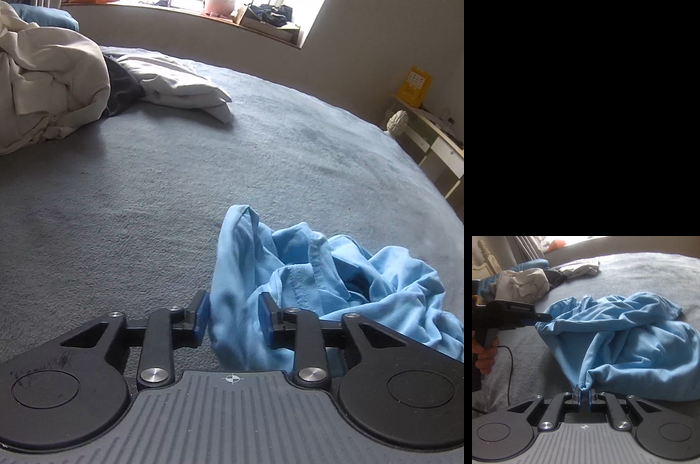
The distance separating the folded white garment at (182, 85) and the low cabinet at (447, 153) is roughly 56.6 inches.
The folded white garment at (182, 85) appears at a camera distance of 15.9 inches.
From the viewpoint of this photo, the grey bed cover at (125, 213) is 9.3 inches away.
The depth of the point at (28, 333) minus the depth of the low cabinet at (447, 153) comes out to -36.7 inches.
